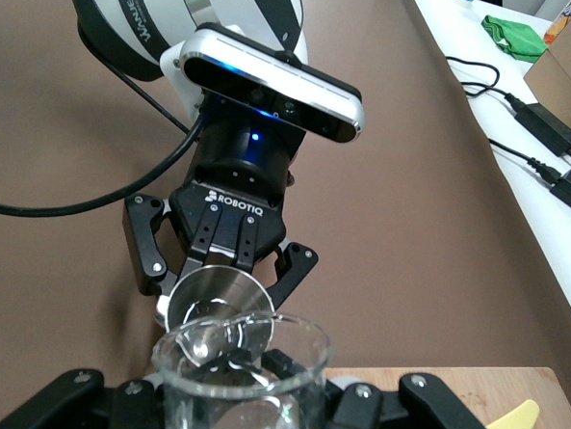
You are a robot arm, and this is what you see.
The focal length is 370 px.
- depth of pixel 246,347
- Around 5.4 inches.
- Which sits further from the lens, pixel 430,345 or pixel 108,129?
- Pixel 108,129.
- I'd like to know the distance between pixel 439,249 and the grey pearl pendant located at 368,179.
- I can't tell, because I don't see any grey pearl pendant.
- The cup located at 221,293 and pixel 458,283: which is further from the camera?
- Pixel 458,283.
